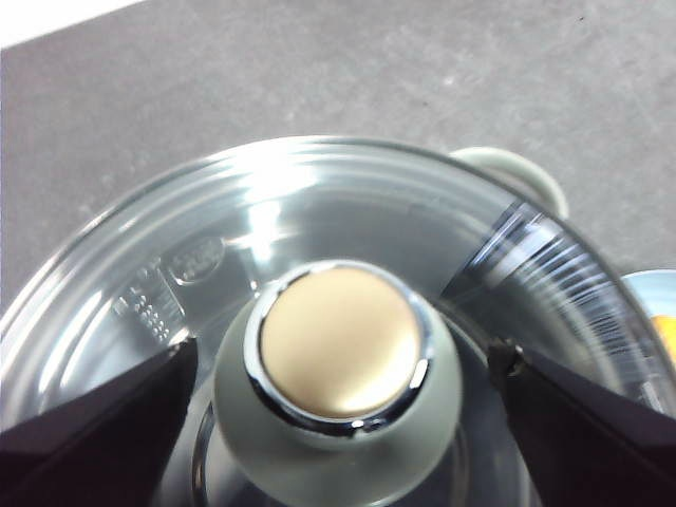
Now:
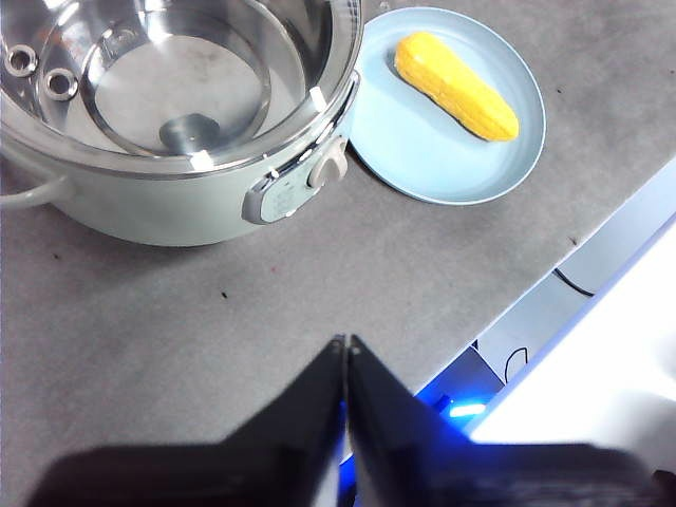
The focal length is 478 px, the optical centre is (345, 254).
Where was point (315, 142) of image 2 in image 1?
out of view
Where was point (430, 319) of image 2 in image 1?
out of view
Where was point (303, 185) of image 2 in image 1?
out of view
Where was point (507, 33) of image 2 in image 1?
out of view
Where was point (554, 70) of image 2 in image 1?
out of view
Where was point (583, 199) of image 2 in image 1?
out of view
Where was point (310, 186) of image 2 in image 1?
out of view
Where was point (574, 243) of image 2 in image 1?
out of view
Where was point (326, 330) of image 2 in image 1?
out of view
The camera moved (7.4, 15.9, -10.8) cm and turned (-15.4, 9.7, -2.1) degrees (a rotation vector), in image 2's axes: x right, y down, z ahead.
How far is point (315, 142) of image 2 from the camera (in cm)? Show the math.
Match in image 1: out of view, so can't triangulate
Depth: about 28.6 cm
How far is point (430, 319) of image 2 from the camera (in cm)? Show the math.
Match in image 1: out of view, so can't triangulate
Depth: about 39.5 cm
